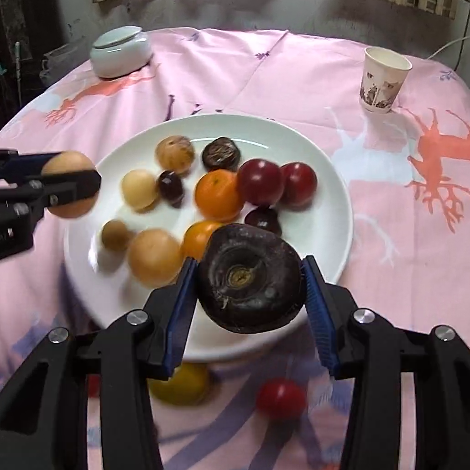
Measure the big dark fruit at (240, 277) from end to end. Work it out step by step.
Actual span: about 4.6 cm
Edge pixels: (199, 262), (304, 302)
Span in the image = sqrt((304 - 199)^2 + (302 - 262)^2) = 112 px
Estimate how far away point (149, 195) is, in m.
0.249
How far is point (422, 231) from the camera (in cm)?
23.2
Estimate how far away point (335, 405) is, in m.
0.147
